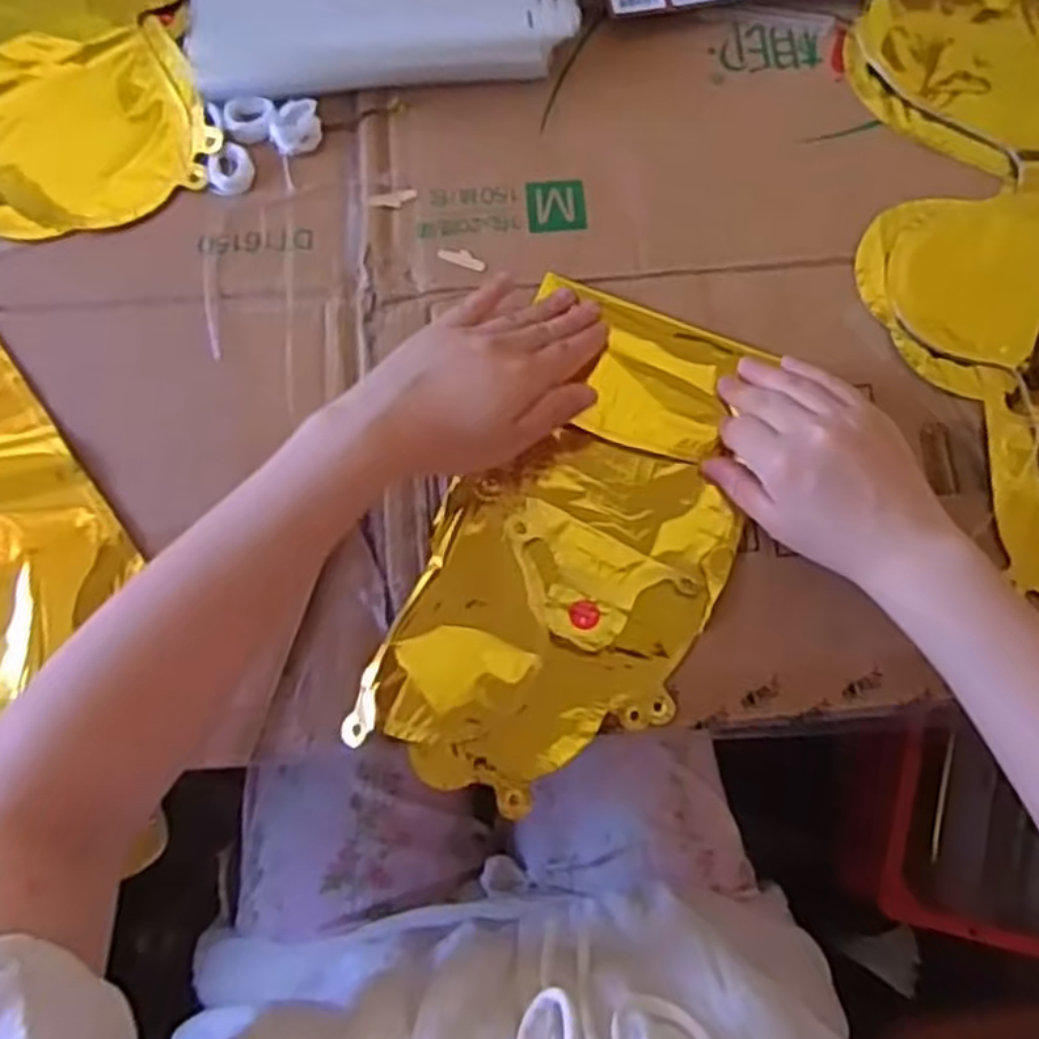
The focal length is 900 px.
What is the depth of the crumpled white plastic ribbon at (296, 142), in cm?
52.5
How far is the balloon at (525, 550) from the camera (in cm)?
46.8
